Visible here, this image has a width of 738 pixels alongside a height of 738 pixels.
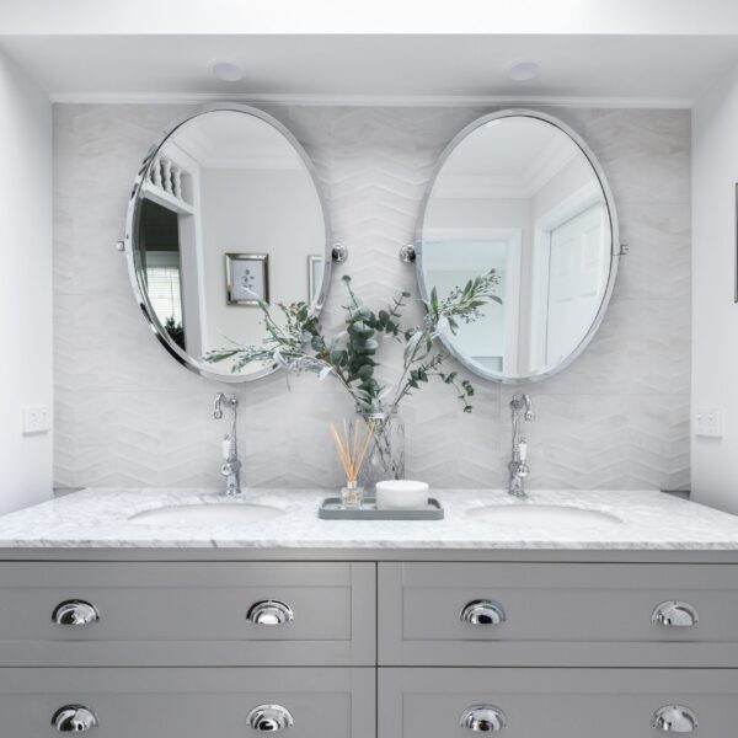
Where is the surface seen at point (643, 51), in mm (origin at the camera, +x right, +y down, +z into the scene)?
(754, -872, 1729)

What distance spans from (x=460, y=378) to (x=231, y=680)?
1.08 metres

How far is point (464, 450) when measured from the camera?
2008 mm

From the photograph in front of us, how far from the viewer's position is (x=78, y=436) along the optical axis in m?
2.01

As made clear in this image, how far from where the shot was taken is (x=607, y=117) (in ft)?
6.63

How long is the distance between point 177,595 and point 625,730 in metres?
1.04

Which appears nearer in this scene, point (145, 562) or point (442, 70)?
point (145, 562)

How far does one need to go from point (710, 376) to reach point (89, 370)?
192 centimetres

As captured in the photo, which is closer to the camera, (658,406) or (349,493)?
(349,493)

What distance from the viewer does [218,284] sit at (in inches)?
77.2

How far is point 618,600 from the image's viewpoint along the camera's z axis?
4.61ft

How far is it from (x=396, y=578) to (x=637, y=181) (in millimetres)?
1465

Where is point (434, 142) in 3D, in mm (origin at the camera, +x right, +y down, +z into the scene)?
(210, -725, 2016)

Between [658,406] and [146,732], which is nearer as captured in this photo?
[146,732]

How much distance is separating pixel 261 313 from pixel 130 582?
0.88m

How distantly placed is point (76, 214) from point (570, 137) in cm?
157

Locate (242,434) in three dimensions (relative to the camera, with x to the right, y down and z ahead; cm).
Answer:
(-40, 21, 200)

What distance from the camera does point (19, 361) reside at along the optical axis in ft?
5.96

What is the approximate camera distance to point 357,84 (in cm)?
192

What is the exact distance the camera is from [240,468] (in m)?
1.94

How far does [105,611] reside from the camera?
4.63 ft
